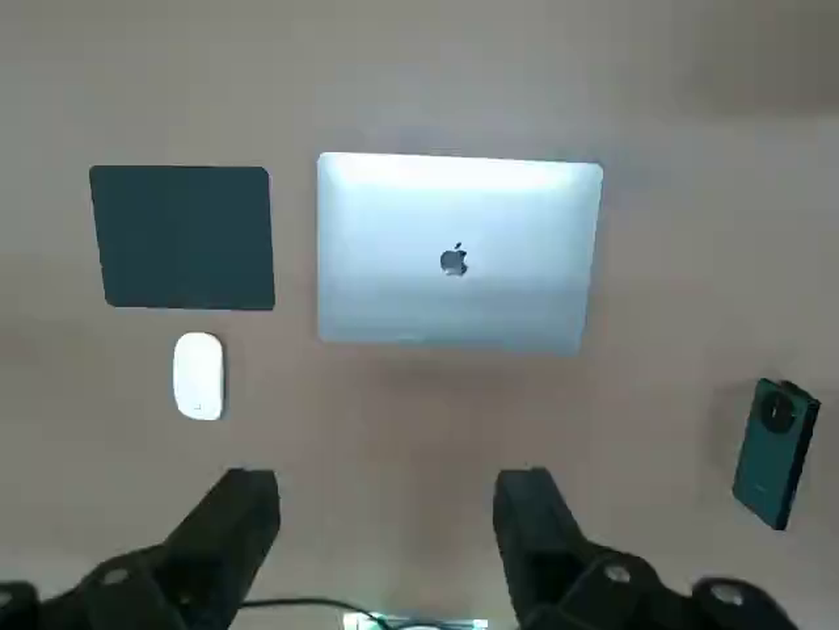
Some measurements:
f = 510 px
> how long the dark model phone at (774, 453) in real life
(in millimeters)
160
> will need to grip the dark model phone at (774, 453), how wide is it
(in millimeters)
69
